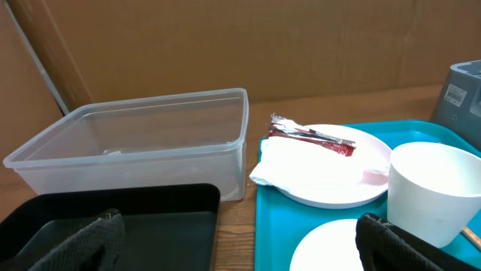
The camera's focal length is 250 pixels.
What's the approach-axis offset to the cup located at (x=434, y=172) from the fingertips in centimetres? Answer: about 12.6 centimeters
left shift needed to align gripper with the cup located at (x=434, y=172)? Answer: no
